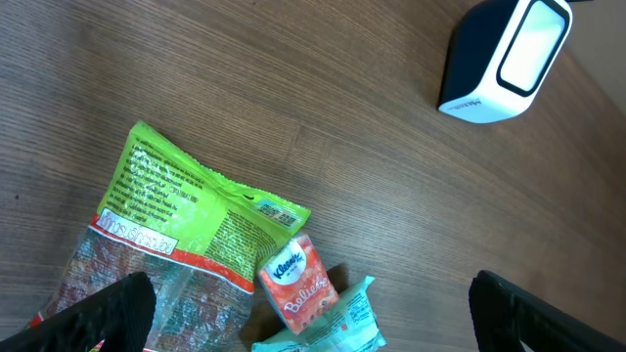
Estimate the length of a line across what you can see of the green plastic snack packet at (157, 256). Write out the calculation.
Real span ≈ 11.8 cm
Endpoints: (91, 223), (251, 304)
Apparent span = √((251 − 91)² + (304 − 223)²) = 179 px
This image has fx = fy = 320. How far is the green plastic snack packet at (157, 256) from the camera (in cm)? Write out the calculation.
Distance = focal length × real span / apparent span = 320 × 11.8 / 179 = 21.1 cm
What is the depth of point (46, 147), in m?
0.201
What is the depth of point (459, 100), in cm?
33.2
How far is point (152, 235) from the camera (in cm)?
20.2
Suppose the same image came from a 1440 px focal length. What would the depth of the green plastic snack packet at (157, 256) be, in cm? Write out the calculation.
Distance = focal length × real span / apparent span = 1440 × 11.8 / 179 = 94.9 cm
